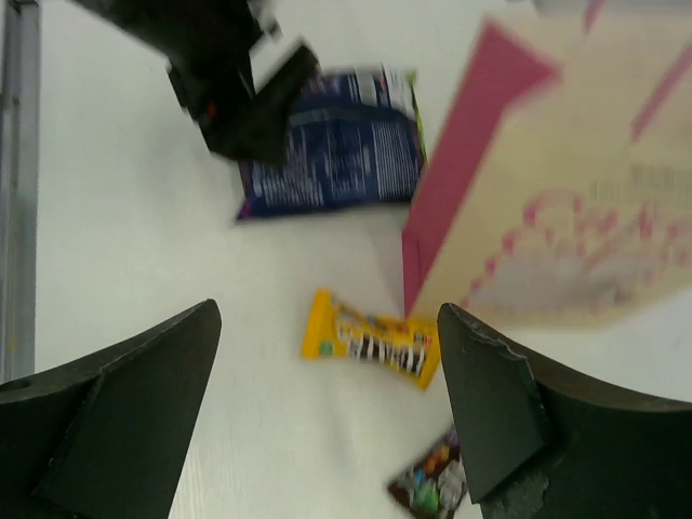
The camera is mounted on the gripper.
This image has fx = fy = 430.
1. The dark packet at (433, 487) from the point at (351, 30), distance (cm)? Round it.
~58 cm
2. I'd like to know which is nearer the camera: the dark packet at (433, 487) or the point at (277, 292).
The dark packet at (433, 487), I think.
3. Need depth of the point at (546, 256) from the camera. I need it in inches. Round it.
The point at (546, 256) sits about 11 in away.
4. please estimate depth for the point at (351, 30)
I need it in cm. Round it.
Maybe 60 cm.
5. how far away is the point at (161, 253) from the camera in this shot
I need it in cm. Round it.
Its depth is about 45 cm.
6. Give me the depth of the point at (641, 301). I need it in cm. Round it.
I'd estimate 33 cm.
